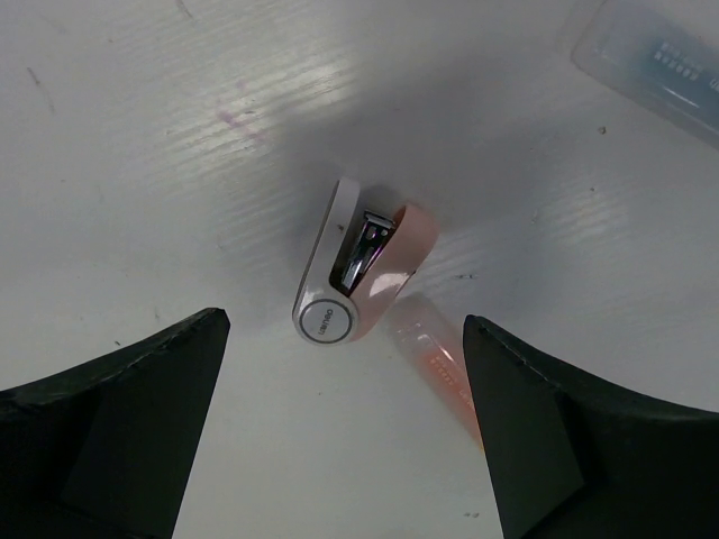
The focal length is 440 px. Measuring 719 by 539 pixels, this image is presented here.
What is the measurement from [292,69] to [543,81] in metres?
0.091

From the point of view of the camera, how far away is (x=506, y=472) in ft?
0.346

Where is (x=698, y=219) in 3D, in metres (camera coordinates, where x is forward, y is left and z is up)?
(0.178, -0.138, 0.022)

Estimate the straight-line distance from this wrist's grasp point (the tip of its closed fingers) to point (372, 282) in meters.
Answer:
0.027

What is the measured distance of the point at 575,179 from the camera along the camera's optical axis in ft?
0.566

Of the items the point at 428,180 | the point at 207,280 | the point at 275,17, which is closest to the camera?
the point at 275,17

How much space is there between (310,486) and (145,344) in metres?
0.183

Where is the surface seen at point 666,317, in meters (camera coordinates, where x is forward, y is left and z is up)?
(0.198, -0.139, -0.020)

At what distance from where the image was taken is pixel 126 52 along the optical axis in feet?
0.521

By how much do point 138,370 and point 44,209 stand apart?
0.445 feet

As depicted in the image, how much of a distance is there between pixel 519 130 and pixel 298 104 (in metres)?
0.084

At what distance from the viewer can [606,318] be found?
200 mm

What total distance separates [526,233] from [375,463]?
0.150m

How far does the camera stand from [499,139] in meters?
0.167

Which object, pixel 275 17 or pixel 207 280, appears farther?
pixel 207 280

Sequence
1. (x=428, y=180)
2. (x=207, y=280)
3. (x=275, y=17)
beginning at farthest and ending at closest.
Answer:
(x=207, y=280)
(x=428, y=180)
(x=275, y=17)

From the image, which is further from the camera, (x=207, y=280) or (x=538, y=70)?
(x=207, y=280)

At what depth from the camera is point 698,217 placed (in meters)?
0.178

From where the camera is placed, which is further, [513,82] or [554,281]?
[554,281]

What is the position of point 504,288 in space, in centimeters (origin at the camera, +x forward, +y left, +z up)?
(19.5, -6.4, -0.6)

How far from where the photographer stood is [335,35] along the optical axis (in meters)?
0.154

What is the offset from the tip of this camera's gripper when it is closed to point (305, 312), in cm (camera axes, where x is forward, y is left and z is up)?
(2.4, 1.5, 0.1)

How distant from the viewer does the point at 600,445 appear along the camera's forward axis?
64 mm

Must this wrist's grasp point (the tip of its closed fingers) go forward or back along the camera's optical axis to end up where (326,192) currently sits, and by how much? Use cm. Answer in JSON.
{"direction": "forward", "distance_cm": 3.0}

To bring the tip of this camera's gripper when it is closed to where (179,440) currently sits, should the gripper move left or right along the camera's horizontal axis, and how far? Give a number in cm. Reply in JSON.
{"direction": "left", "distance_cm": 4.1}

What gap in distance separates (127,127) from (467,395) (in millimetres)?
184

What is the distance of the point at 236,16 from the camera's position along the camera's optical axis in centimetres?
15.2
